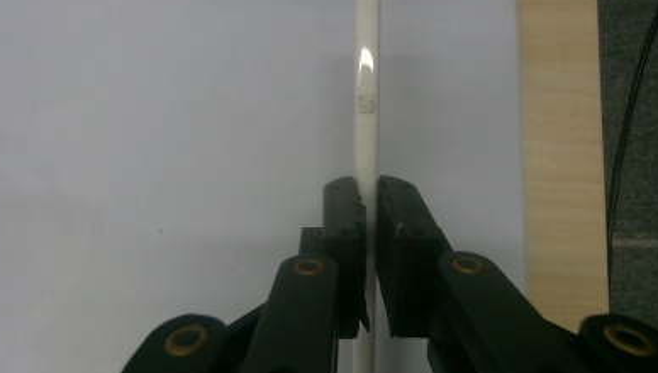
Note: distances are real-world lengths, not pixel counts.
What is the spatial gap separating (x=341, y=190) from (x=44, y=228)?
119 mm

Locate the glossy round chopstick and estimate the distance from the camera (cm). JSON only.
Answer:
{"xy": [367, 105], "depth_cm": 9.1}

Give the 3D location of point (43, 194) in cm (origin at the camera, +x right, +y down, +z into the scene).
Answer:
(-10.8, 0.3, 13.9)

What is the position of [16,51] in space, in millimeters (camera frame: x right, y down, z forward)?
(-123, -53, 145)

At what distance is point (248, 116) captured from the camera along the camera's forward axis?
136mm

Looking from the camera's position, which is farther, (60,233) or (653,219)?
(653,219)

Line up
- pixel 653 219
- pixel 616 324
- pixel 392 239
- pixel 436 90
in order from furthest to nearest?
1. pixel 653 219
2. pixel 436 90
3. pixel 392 239
4. pixel 616 324

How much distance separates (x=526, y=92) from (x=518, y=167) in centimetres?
3.9

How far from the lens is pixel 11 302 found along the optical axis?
0.136m

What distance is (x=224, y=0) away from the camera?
140 mm

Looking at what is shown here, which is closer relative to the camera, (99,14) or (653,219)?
(99,14)

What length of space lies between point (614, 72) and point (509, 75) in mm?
861

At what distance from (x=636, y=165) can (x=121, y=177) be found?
3.086ft

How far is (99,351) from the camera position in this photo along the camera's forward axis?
133mm

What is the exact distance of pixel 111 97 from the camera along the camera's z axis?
14.0 cm

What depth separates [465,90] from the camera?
0.132 metres

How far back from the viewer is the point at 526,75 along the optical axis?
0.148 metres

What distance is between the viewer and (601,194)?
0.466ft
